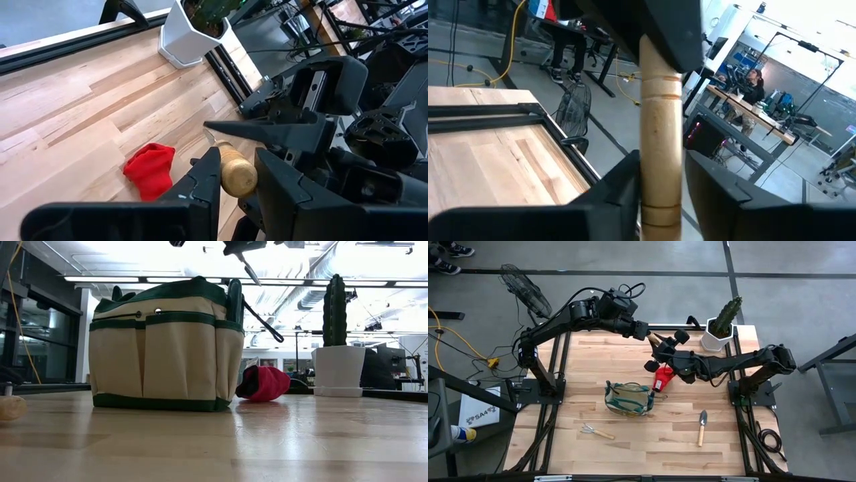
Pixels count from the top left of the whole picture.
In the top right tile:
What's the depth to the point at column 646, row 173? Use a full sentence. The camera is separated from the point at column 646, row 173 by 0.09 metres.
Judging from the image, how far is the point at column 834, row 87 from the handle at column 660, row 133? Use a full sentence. Measured point to point, the point at column 834, row 87 and the handle at column 660, row 133 are 4.76 metres apart.
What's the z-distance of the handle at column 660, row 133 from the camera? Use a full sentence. The camera is separated from the handle at column 660, row 133 by 0.09 metres.
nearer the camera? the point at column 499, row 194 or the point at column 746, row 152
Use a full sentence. Between the point at column 499, row 194 and the point at column 746, row 152, the lens is nearest to the point at column 499, row 194.
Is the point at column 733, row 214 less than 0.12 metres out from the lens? Yes.
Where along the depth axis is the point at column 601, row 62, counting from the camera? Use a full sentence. The distance from the camera to the point at column 601, row 62 is 4.32 metres.
